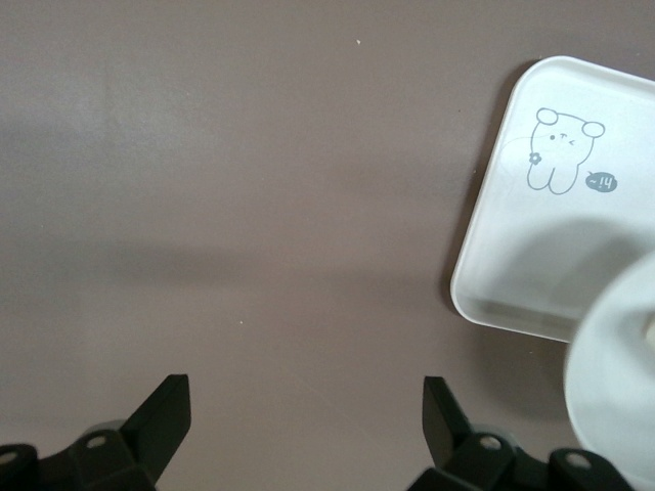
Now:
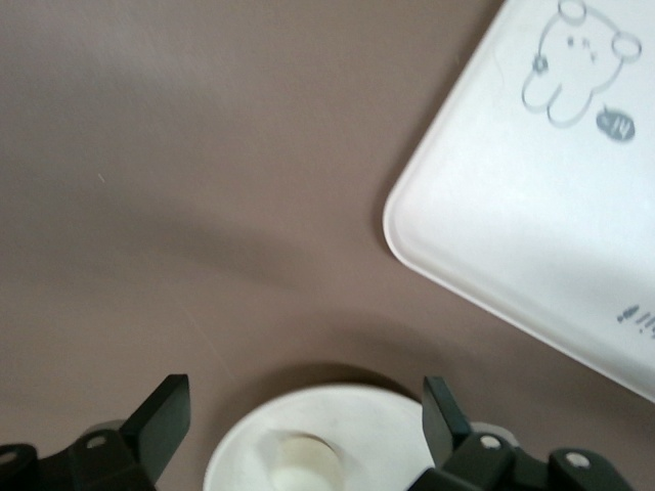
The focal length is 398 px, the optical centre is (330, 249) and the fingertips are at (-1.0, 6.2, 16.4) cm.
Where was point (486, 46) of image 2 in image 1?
[494, 160]
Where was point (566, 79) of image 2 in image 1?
[557, 162]
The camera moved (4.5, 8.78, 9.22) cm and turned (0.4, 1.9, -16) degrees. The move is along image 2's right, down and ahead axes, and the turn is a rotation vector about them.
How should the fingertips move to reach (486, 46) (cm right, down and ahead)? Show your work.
Same point in image 1: (494, 160)
Lens distortion: small
Without the rotation = (494, 160) rotated by (-0.4, -1.9, 16) degrees = (496, 210)
Disparity in y = 210 - 46 = 164 px
Pixels from centre = 210 - 249 = -39 px
Depth = (focal length * move down - pixels from centre * move ahead) / disparity = (398 * 8.78 - (-39) * 9.22) / 164 = (3494.44 - (-359.58)) / 164 = 3854.02 / 164 = 23.5 cm
Right of the camera ≈ 9.3 cm
Down from the camera ≈ -12.2 cm
Offset = (right, down, depth) - fingertips = (9.3, -12.2, 23.5) - (-1.0, 6.2, 16.4) = (10.3, -18.4, 7.1) cm
Between the fingers? no
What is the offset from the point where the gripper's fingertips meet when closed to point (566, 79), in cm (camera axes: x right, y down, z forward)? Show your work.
Same point in image 1: (557, 162)
Lens distortion: small
Without the rotation = (557, 162) rotated by (-0.4, -1.9, 16) degrees = (554, 229)
Disparity in y = 229 - 79 = 150 px
Pixels from centre = 229 - 249 = -20 px
Depth = (focal length * move down - pixels from centre * move ahead) / disparity = (398 * 8.78 - (-20) * 9.22) / 150 = (3494.44 - (-184.4)) / 150 = 3678.84 / 150 = 24.5 cm
Right of the camera ≈ 14.7 cm
Down from the camera ≈ -10.6 cm
Offset = (right, down, depth) - fingertips = (14.7, -10.6, 24.5) - (-1.0, 6.2, 16.4) = (15.7, -16.8, 8.1) cm
Between the fingers? no
